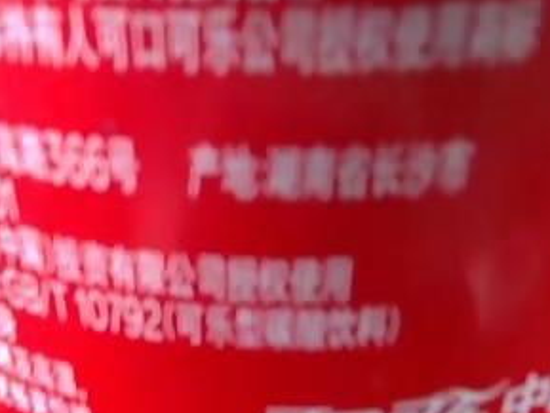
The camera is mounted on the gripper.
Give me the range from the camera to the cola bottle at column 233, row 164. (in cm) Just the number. 4.4
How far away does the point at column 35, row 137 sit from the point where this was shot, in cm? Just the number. 4.5
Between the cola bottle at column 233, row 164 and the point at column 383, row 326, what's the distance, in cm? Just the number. 1.5
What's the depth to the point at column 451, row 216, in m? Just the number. 0.047
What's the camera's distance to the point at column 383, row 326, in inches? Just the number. 2.0
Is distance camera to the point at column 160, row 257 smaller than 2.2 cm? no
